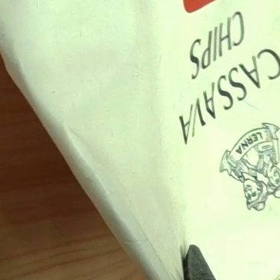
[request] farther from camera: the spot at pixel (x=279, y=46) or the cream bag at (x=149, y=65)? Reply in plain English.
[reply] The spot at pixel (x=279, y=46) is further away.
[request] farther from camera: the spot at pixel (x=103, y=68) or the spot at pixel (x=264, y=36)? Reply in plain English.
[reply] The spot at pixel (x=264, y=36) is further away.
[request] farther from camera: the spot at pixel (x=125, y=224) or the spot at pixel (x=236, y=87)? Reply in plain English.
[reply] The spot at pixel (x=236, y=87) is further away.
[request] How far is the spot at pixel (x=236, y=87) located from the spot at pixel (x=279, y=46)? Reply in plain English.
[reply] Best guess: 3 centimeters.
[request] For this image, determine the depth of the spot at pixel (x=108, y=32). Reply in plain English.
[reply] It's 12 centimeters away.
[request] What's the depth of the spot at pixel (x=158, y=184) in this frame? Reply in plain English.
[reply] I'd say 12 centimeters.
